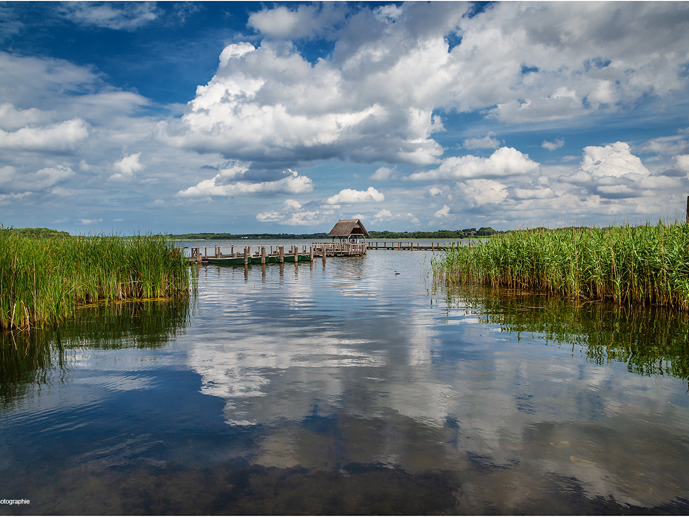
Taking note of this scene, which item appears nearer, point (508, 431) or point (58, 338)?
point (508, 431)

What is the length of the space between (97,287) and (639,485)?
49.8 ft

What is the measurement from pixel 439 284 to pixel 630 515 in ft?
55.4

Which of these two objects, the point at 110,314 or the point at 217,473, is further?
the point at 110,314

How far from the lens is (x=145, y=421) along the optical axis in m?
5.19

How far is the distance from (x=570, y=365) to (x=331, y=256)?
4169 cm

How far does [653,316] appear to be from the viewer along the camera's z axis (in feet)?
38.7

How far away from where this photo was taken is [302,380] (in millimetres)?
6581

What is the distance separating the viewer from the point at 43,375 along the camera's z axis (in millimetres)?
6881

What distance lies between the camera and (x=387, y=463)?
4178 millimetres

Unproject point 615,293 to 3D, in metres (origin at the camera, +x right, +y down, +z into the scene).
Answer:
(8.96, 1.16, 14.04)

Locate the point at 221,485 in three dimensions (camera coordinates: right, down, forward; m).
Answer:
(-1.12, 2.07, 3.84)

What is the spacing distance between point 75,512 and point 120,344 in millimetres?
6115

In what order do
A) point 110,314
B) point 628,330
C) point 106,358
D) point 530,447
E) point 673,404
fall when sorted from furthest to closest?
point 110,314 > point 628,330 > point 106,358 > point 673,404 > point 530,447

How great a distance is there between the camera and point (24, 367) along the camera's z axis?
7209 mm

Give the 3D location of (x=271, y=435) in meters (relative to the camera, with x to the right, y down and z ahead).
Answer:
(-0.82, 1.99, 4.76)

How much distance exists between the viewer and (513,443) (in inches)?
179

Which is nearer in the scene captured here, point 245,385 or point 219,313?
point 245,385

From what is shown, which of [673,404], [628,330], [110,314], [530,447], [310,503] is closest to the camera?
[310,503]

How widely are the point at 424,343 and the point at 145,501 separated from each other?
20.8 feet

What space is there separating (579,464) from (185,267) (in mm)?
15819

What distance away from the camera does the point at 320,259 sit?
45.7m

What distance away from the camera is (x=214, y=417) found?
5.28m
